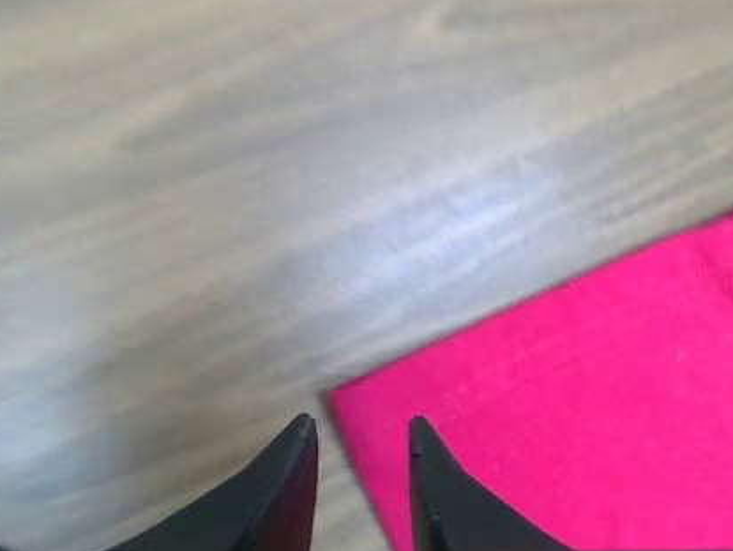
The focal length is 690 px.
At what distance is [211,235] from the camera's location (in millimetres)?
187

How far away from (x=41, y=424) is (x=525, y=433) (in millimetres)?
137

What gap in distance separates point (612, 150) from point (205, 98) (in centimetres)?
12.7

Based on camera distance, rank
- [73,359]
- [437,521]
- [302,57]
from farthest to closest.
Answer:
[302,57] > [73,359] > [437,521]

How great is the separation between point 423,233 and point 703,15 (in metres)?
0.129

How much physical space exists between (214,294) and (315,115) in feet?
0.186

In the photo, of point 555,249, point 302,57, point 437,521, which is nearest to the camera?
point 437,521

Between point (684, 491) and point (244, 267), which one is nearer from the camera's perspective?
point (244, 267)

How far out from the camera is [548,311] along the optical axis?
215 mm

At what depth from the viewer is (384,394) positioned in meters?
0.197

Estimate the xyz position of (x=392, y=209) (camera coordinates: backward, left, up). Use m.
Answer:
(-0.203, -0.008, 0.019)

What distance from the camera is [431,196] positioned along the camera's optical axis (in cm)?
20.6

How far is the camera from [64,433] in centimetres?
17.4

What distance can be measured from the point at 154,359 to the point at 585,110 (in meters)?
0.151

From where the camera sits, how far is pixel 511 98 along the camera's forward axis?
216mm

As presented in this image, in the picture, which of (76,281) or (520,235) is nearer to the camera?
(76,281)

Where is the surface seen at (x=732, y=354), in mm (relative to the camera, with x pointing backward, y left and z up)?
(-234, -127, -27)

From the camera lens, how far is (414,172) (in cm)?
20.5

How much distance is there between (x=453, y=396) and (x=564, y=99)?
0.100 metres

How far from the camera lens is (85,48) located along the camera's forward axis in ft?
0.594

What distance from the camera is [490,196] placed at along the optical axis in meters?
0.212

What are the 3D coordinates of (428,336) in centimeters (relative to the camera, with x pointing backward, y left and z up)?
(-20.4, -1.8, -1.8)

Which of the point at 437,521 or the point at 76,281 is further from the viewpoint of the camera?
the point at 76,281
